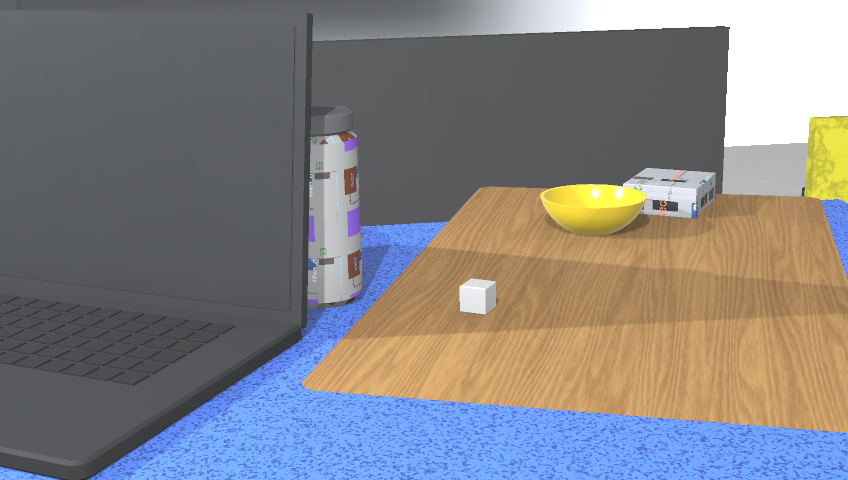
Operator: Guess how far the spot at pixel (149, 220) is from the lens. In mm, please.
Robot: 827 millimeters
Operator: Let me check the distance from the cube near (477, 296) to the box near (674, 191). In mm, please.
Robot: 336 millimeters
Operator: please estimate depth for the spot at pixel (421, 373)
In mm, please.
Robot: 726 millimeters
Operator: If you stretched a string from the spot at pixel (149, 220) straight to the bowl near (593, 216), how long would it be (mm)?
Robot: 391 millimeters
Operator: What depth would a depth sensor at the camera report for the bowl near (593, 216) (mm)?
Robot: 1008 millimeters
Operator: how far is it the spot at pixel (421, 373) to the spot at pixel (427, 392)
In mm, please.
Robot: 31 millimeters
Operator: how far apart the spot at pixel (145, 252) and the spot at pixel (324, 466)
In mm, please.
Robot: 293 millimeters
